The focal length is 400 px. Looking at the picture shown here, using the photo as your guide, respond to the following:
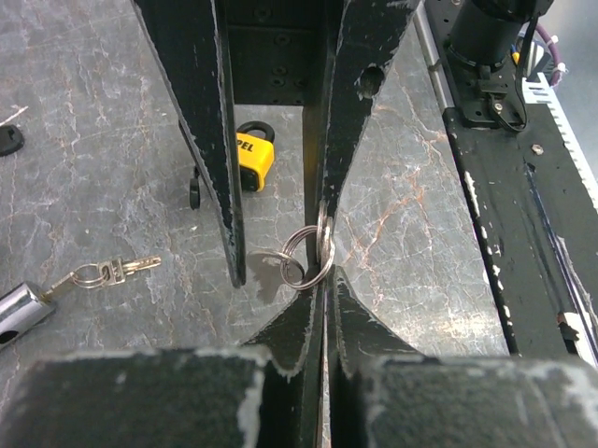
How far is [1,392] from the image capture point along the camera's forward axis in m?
0.252

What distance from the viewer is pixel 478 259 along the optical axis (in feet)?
1.018

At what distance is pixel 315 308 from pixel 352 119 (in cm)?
5.9

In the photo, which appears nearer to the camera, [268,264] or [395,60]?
[268,264]

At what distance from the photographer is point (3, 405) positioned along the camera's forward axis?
9.81 inches

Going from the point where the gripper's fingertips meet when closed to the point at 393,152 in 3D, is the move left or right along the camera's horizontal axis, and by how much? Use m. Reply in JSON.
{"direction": "right", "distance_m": 0.075}

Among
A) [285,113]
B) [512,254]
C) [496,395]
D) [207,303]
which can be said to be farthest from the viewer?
[285,113]

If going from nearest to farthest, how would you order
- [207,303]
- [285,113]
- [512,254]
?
[207,303] < [512,254] < [285,113]

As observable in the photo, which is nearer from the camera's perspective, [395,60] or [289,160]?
[289,160]

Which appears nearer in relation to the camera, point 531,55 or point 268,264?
point 268,264

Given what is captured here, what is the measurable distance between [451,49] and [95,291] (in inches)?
15.59

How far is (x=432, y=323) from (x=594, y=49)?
41.2cm

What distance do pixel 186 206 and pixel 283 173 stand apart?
0.082 metres

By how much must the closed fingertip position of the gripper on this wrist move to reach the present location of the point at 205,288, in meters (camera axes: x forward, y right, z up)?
(0.140, -0.075, -0.026)

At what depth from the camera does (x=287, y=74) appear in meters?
0.153

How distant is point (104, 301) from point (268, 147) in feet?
0.524

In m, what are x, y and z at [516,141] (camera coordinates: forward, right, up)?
(0.369, 0.207, 0.079)

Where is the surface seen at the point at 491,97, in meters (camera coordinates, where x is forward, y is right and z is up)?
(0.377, 0.187, 0.123)

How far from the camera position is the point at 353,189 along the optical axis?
1.101 ft

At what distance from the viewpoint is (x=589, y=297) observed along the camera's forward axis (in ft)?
0.967

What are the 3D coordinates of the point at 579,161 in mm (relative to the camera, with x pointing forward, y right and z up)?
(362, 267, 59)

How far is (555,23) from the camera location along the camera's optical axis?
46.6cm

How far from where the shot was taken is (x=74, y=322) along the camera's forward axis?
27.4cm

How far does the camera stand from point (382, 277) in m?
0.299

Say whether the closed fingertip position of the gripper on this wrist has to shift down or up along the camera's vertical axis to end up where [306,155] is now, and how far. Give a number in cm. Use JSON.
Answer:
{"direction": "up", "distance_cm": 4.5}

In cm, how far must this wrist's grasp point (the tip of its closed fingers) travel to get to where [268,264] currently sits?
15.4
